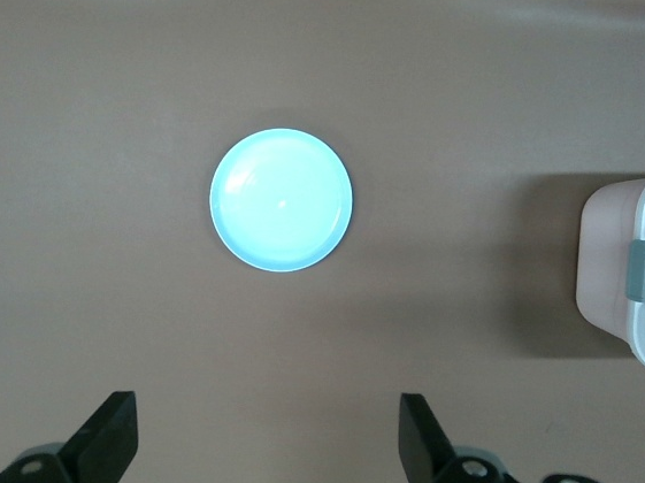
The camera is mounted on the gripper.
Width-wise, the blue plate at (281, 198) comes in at 18.9 cm.
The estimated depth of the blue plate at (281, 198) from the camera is 59.1 cm.
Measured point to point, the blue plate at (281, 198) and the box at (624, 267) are 40.8 cm apart.
